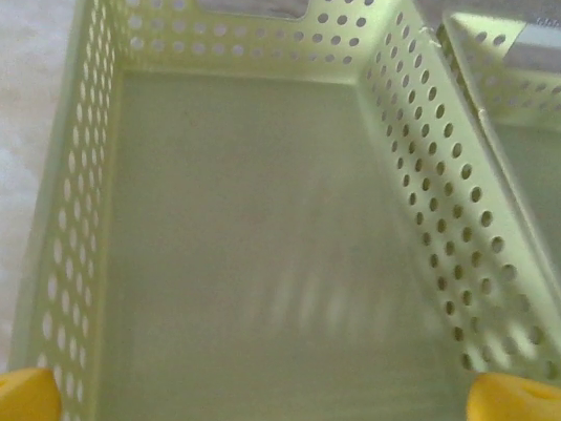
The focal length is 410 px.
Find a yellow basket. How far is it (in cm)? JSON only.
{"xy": [283, 261], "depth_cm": 25.1}
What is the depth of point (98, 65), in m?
0.24
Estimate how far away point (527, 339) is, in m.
0.18
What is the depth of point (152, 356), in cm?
21.1
